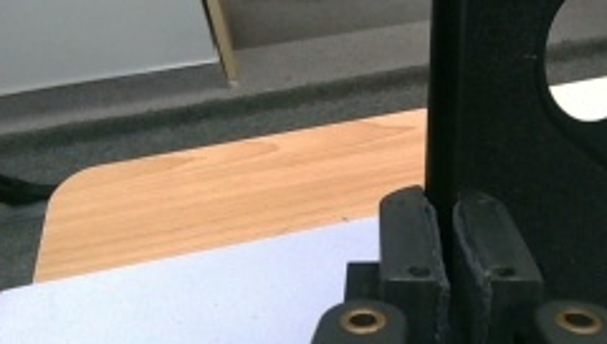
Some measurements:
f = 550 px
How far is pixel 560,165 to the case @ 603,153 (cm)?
1.0 centimeters
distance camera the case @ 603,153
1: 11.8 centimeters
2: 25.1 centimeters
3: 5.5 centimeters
1
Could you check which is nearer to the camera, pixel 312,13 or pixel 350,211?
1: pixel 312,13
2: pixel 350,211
2
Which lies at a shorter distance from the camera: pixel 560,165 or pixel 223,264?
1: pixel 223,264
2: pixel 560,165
2
